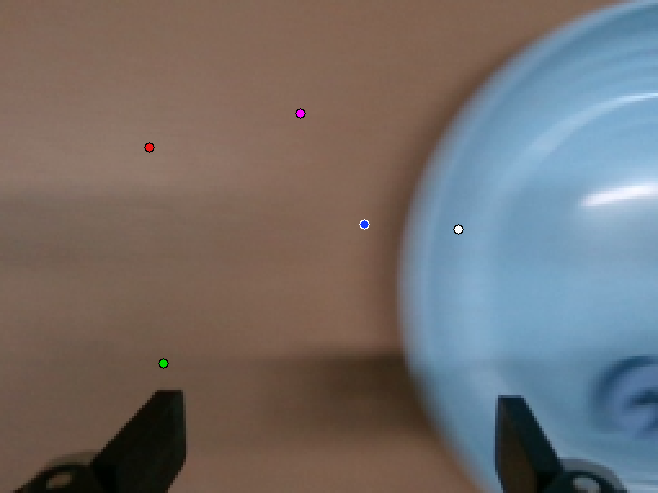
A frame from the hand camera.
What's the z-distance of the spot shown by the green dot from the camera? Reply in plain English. The spot shown by the green dot lies at roughly 8.7 inches from the camera.
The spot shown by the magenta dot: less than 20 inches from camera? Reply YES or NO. YES
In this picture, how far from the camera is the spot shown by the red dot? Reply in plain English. In camera coordinates, the spot shown by the red dot has a depth of 8.4 inches.
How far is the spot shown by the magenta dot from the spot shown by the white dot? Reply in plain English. Between the spot shown by the magenta dot and the spot shown by the white dot, the distance is 3.0 inches.
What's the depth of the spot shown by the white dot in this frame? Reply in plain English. Relative to the camera, the spot shown by the white dot sits at a depth of 7.4 inches.
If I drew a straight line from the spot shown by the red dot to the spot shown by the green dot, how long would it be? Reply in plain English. The spot shown by the green dot lies at a distance from the spot shown by the red dot of about 3.4 inches.
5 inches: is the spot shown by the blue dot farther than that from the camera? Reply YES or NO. YES
